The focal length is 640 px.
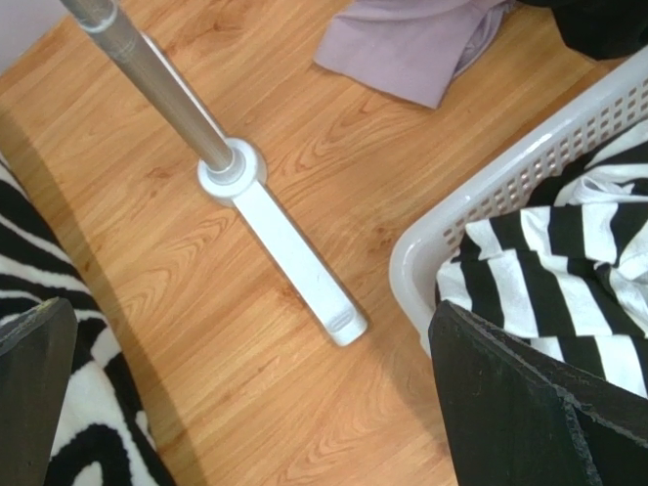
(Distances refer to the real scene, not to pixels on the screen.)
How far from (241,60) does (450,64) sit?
7.85 inches

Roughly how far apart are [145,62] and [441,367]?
304 mm

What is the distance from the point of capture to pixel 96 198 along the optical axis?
24.16 inches

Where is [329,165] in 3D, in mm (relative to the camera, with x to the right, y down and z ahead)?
(3, -68, 563)

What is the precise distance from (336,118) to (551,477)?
1.643ft

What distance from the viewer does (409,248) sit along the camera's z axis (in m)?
0.421

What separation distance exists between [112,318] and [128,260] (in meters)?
0.056

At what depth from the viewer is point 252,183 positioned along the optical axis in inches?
21.79

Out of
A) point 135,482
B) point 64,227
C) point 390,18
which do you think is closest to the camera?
point 135,482

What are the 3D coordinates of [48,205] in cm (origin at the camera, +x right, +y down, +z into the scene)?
(-28.4, -3.8, 62.6)

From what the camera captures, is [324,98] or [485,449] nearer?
[485,449]

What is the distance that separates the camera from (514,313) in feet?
1.289

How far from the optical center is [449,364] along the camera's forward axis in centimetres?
14.0

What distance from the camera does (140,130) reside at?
62.0cm

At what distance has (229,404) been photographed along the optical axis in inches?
21.04

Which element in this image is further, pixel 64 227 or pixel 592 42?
pixel 64 227

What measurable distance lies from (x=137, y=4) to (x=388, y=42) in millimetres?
287

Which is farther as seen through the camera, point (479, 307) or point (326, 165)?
point (326, 165)

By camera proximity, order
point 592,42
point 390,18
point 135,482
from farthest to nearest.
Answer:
point 390,18 → point 592,42 → point 135,482

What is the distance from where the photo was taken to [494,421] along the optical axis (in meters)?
0.114

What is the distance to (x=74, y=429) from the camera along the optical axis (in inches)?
17.15

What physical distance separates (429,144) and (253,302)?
20.1 centimetres

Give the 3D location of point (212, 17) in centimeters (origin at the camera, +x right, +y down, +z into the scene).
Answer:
(-11.4, -22.8, 63.0)
